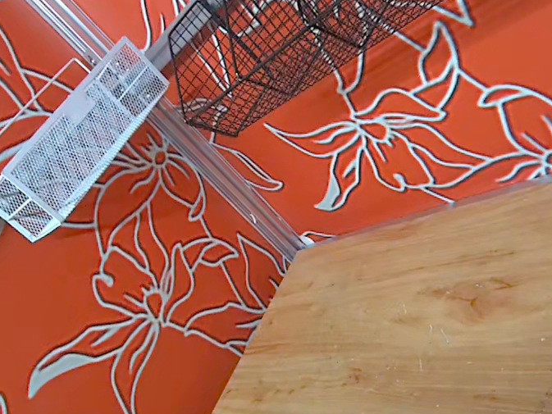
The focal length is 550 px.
Range to the spot at pixel [149, 199]? [cm]
Answer:
90.8 cm
Give me the range from the camera to the spot at pixel [458, 49]. [cm]
Answer:
61.9 cm
Is the spot at pixel [257, 341] at less than 40 cm from the camera? Reply YES or NO.
Answer:
NO
closest to cam between the spot at pixel [248, 140] and the spot at pixel [453, 212]?
Answer:
the spot at pixel [453, 212]
What depth does the camera see the spot at pixel [45, 73] at? [cm]
Answer:
86.0 cm
